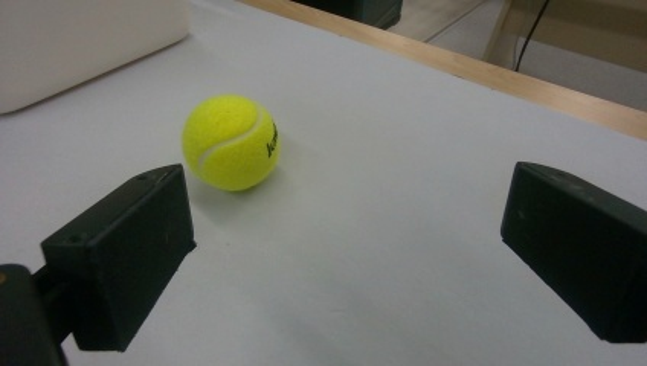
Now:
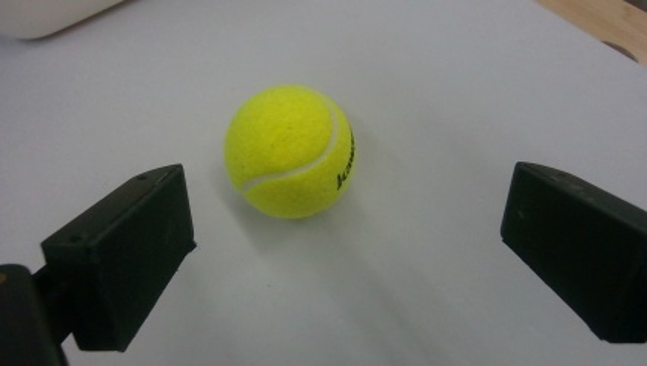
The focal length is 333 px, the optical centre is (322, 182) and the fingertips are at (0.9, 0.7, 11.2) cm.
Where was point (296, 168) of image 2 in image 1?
[236, 137]
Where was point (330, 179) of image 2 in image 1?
[261, 145]
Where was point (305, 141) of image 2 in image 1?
[240, 118]
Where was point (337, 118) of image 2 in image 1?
[261, 108]
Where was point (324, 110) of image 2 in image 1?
[250, 103]
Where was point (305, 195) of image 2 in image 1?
[245, 157]
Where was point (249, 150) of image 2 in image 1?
[201, 130]
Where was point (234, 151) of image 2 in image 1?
[190, 136]
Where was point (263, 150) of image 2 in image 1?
[211, 127]
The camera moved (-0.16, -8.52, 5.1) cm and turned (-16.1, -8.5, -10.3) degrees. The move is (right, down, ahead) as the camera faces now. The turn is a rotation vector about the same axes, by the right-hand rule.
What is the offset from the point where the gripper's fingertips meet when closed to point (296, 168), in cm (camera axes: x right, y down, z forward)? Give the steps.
Match in image 1: (236, 137)
Lens distortion: small
Corrected for the turn = (236, 137) rotated by (16.1, 8.5, 10.3) degrees = (301, 26)
Parallax in y = 26 − 168 = -142 px
Pixels from centre = 26 − 182 = -156 px
Depth = (focal length × move down − pixels from centre × move ahead) ÷ parallax = (333 × (-8.52) − (-156) × 5.1) ÷ (-142) = (-2837.16 − (-795.6)) ÷ (-142) = -2041.56 ÷ (-142) = 14.4 cm
Right of the camera = (x − centre x) × depth ÷ focal length = (296 − 322) × 14.4 ÷ 333 = -1.1 cm
Down from the camera = (y − centre y) × depth ÷ focal length = (168 − 182) × 14.4 ÷ 333 = -0.6 cm
Offset = (right, down, depth) − fingertips = (-1.1, -0.6, 14.4) − (0.9, 0.7, 11.2) = (-2.0, -1.3, 3.2) cm
Between the fingers? no
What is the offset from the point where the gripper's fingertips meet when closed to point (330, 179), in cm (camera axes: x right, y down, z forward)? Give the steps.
Match in image 1: (261, 145)
Lens distortion: small
Corrected for the turn = (261, 145) rotated by (16.1, 8.5, 10.3) degrees = (325, 39)
Parallax in y = 39 − 179 = -140 px
Pixels from centre = 39 − 182 = -143 px
Depth = (focal length × move down − pixels from centre × move ahead) ÷ parallax = (333 × (-8.52) − (-143) × 5.1) ÷ (-140) = (-2837.16 − (-729.3)) ÷ (-140) = -2107.86 ÷ (-140) = 15.1 cm
Right of the camera = (x − centre x) × depth ÷ focal length = (330 − 322) × 15.1 ÷ 333 = 0.4 cm
Down from the camera = (y − centre y) × depth ÷ focal length = (179 − 182) × 15.1 ÷ 333 = -0.1 cm
Offset = (right, down, depth) − fingertips = (0.4, -0.1, 15.1) − (0.9, 0.7, 11.2) = (-0.5, -0.8, 3.9) cm
Between the fingers? no
